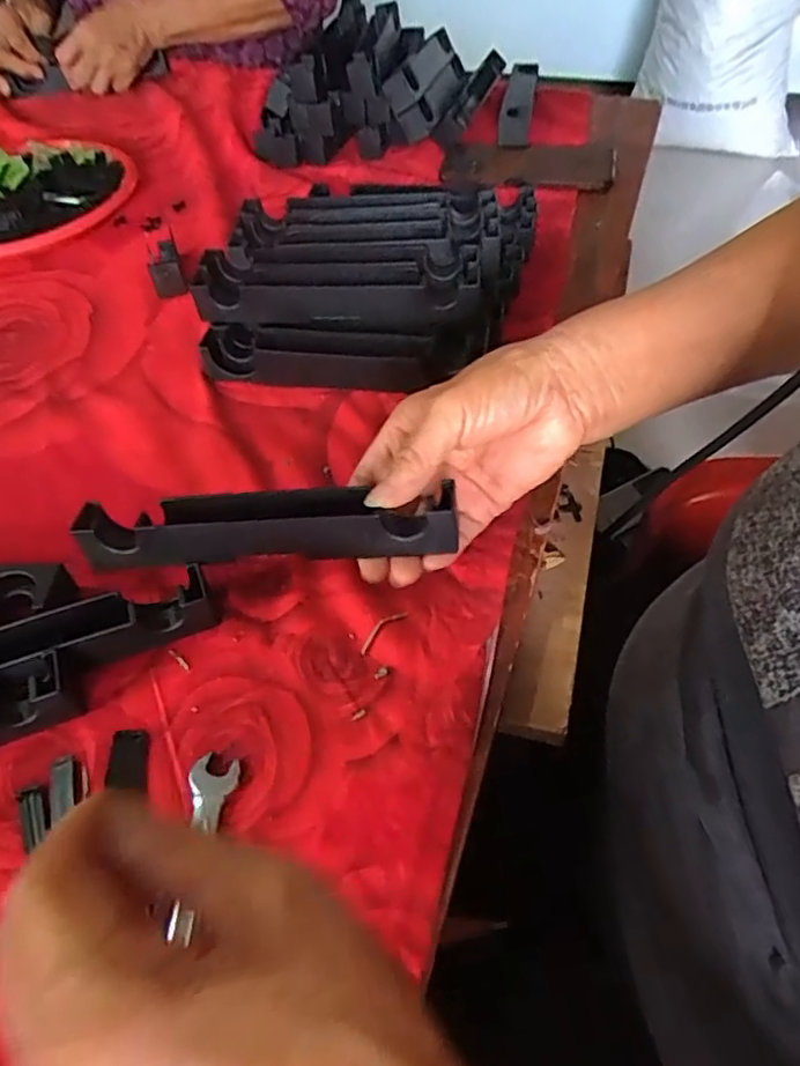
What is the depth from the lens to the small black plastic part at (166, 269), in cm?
56.3
